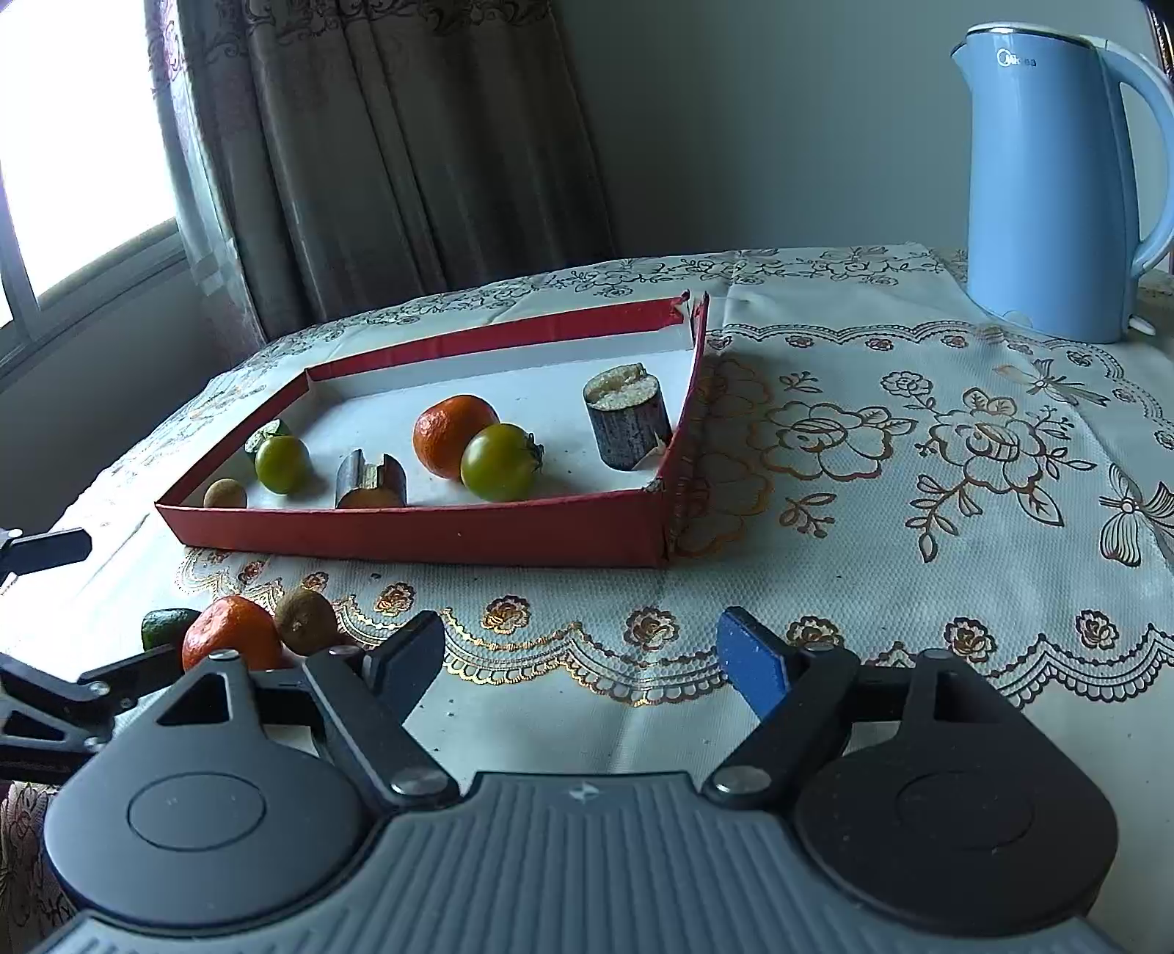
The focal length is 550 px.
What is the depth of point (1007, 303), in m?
0.294
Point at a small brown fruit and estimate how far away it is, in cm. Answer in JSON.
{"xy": [307, 624], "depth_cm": 16.9}
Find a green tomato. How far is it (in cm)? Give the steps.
Pixel: (503, 459)
Edge pixels: (466, 448), (534, 477)
Size in the image = √((534 - 466)² + (477 - 448)²) = 74 px
Actual size ≈ 3.2 cm
Distance = focal length × actual size / size in the image = 550 × 3.2 / 74 = 23.8 cm
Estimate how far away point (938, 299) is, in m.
0.338
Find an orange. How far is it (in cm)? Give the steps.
Pixel: (446, 428)
Edge pixels: (425, 467), (474, 396)
Size in the image = √((474 - 425)² + (467 - 396)²) = 86 px
Actual size ≈ 4.2 cm
Distance = focal length × actual size / size in the image = 550 × 4.2 / 86 = 26.9 cm
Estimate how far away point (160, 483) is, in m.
0.391
